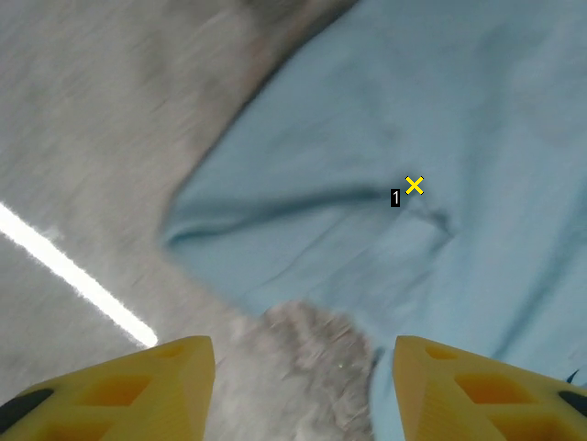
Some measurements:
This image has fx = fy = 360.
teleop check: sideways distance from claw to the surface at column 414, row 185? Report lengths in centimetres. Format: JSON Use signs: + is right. {"right_cm": 6.6}
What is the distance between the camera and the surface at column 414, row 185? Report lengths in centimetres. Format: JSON {"estimate_cm": 21.3}
